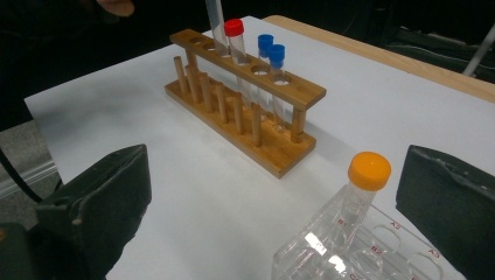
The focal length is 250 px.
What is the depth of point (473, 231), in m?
0.06
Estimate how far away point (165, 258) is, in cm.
22.5
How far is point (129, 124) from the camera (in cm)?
36.1
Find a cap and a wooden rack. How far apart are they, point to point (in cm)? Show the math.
Cap: pixel (370, 168), depth ~ 13.8 cm
Wooden rack: pixel (277, 148), depth ~ 29.5 cm
Gap across the image ~ 3.3 cm
Depth gap = 29.5 - 13.8 = 15.7 cm
Total distance = sqrt(gap across the image**2 + depth gap**2) = sqrt(3.3**2 + 15.7**2) = 16.0 cm
